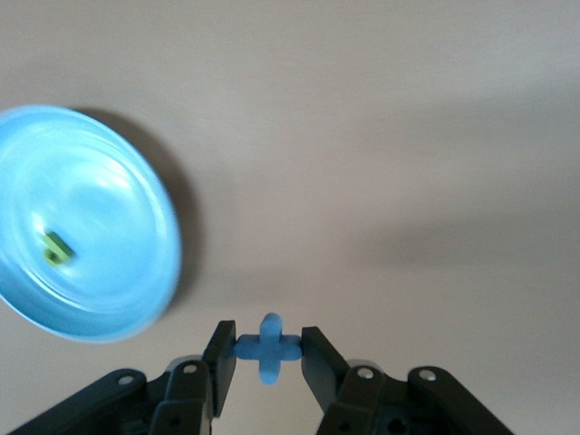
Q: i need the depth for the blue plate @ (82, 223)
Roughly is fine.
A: 304mm
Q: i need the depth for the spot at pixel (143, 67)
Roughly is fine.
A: 265mm
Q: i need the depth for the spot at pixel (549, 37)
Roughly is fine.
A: 219mm
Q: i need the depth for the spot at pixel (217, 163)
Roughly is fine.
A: 275mm
